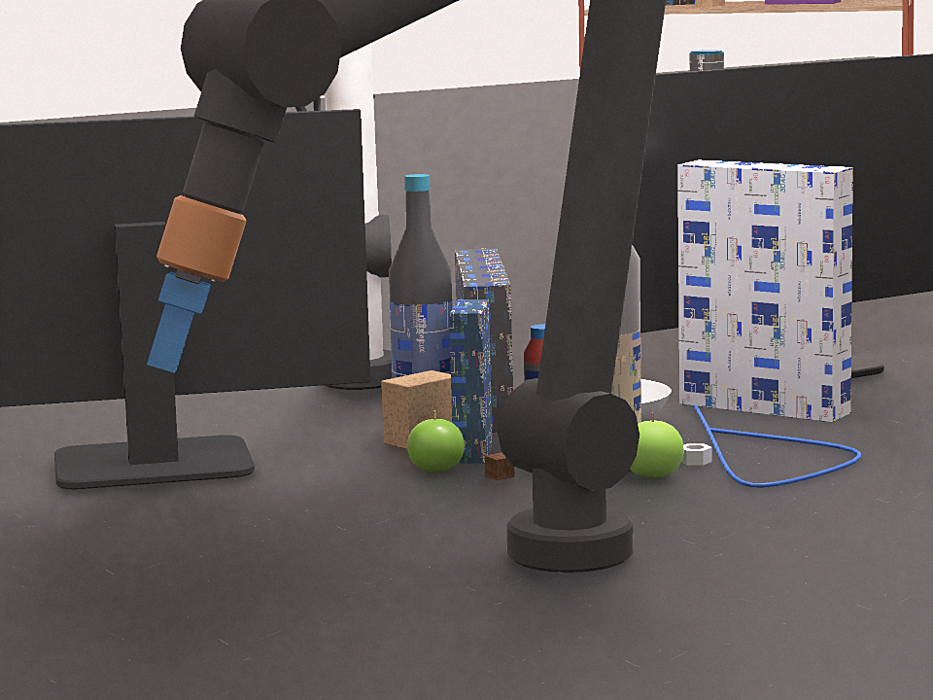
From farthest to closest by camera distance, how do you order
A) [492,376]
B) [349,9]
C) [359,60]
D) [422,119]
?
[422,119] > [359,60] > [492,376] > [349,9]

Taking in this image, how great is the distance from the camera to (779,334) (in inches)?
103.44

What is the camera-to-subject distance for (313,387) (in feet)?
9.449

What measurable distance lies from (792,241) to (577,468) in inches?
26.73

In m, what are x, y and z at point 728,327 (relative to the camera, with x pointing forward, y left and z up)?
(2.666, -0.320, 0.028)

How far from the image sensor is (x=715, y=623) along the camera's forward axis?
1.892 metres

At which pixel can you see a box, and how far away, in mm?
(471,376), 2443 mm

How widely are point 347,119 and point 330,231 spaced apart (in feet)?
0.423

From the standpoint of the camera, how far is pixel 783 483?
7.658 ft

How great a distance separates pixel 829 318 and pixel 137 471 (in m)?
0.830

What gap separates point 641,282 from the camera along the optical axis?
2750 millimetres

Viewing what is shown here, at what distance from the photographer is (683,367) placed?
271.2 centimetres

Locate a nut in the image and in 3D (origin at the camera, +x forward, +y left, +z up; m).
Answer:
[697,454], at (2.424, -0.256, -0.116)

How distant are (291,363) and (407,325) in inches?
7.31

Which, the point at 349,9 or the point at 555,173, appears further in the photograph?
the point at 555,173

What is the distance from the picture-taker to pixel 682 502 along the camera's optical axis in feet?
7.478

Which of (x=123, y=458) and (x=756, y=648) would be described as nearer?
(x=756, y=648)

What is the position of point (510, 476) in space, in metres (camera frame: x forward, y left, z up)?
(2.394, -0.049, -0.139)

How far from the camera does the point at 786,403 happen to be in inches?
103.89
